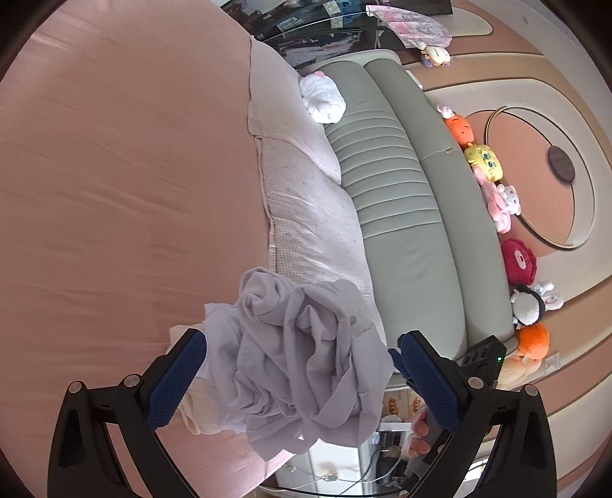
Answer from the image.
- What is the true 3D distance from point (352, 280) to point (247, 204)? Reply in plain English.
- ~33.9 centimetres
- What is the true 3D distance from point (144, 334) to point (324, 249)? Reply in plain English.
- ~42.5 centimetres
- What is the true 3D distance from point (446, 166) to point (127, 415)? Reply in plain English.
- ~97.2 centimetres
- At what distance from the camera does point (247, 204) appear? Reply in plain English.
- Close to 41.2 centimetres.
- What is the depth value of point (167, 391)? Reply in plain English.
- 6.8 centimetres, roughly.
